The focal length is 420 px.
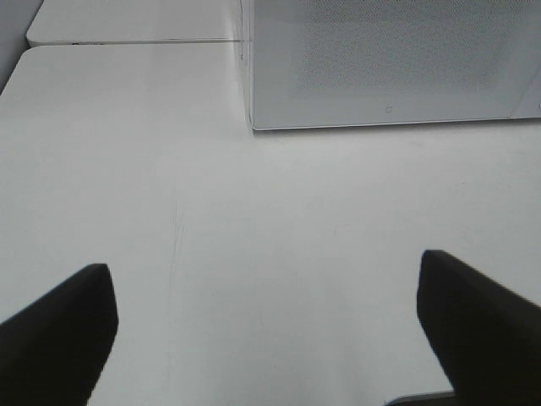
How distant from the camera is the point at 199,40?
2.314ft

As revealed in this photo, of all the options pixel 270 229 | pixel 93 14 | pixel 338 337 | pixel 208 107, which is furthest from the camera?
pixel 93 14

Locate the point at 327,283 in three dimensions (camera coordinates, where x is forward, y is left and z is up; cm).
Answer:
(41.1, -5.8, -9.8)

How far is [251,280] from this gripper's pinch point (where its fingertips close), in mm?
299

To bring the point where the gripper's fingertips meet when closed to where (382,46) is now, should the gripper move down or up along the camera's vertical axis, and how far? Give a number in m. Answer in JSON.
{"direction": "up", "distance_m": 0.186}

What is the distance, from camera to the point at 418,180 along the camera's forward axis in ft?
1.651

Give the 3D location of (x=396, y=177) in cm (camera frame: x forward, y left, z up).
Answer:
(50.6, -15.4, 0.9)

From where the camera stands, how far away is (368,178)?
50.4 centimetres

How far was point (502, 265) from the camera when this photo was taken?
0.428 metres

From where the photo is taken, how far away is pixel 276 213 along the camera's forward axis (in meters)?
0.467

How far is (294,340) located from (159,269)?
15.0 centimetres

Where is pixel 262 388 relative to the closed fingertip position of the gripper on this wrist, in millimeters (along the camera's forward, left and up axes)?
(226, 5, -137)

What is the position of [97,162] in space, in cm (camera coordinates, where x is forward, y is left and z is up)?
(51.5, 21.0, 2.7)

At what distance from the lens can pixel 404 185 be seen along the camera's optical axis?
1.630ft

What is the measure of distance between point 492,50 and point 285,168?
277mm

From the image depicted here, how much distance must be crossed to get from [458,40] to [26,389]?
51.5 cm

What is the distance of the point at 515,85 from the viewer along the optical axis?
0.533 meters

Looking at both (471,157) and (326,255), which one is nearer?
(326,255)

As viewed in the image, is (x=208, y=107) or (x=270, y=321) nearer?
(x=270, y=321)

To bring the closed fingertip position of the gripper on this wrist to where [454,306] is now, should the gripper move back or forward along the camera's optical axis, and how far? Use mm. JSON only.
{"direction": "back", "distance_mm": 19}

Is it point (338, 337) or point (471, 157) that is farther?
point (471, 157)

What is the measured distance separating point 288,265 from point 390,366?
0.424ft

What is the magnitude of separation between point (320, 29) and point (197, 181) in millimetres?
220

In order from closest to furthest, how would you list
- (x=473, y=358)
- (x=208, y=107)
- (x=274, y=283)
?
1. (x=473, y=358)
2. (x=274, y=283)
3. (x=208, y=107)

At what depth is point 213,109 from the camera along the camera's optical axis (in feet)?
1.926

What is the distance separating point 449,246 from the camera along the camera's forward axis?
441 mm

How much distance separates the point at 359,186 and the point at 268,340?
0.212 metres
